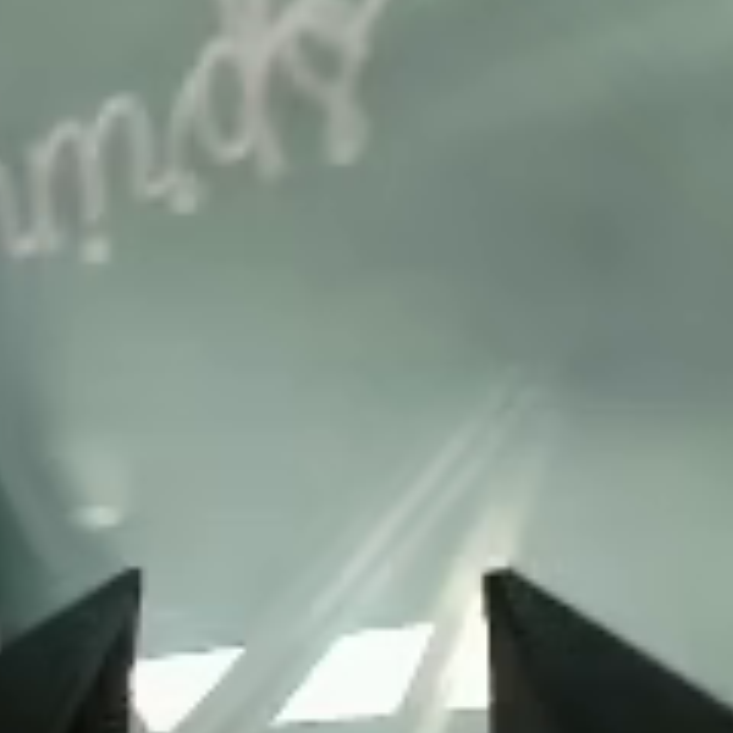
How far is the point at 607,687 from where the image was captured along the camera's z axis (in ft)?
0.508

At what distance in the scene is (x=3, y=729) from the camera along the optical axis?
13.8 centimetres

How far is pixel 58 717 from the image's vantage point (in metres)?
0.146

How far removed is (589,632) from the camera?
0.170 meters

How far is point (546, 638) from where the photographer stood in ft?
0.561

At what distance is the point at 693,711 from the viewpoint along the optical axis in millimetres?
148

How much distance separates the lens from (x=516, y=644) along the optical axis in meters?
0.177
